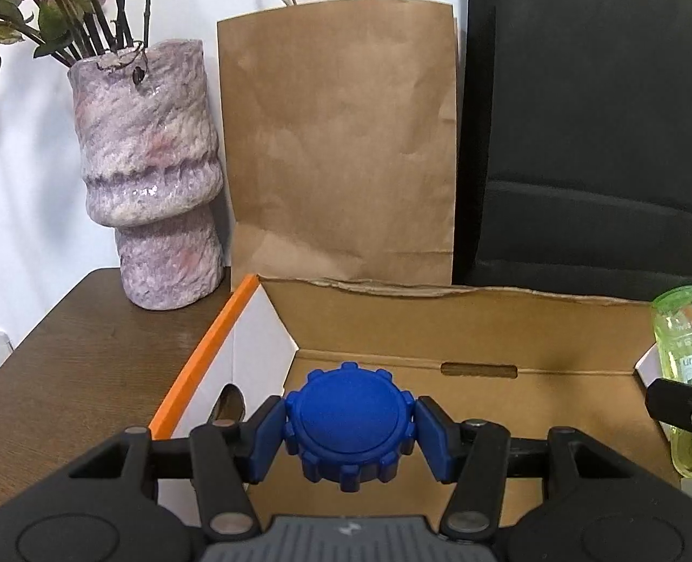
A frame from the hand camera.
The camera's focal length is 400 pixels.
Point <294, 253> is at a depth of 365 mm.
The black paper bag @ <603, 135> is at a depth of 245 mm.
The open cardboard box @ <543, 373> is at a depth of 276 mm.
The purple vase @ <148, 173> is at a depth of 287 mm.
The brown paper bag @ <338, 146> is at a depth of 317 mm.
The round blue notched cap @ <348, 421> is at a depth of 139 mm.
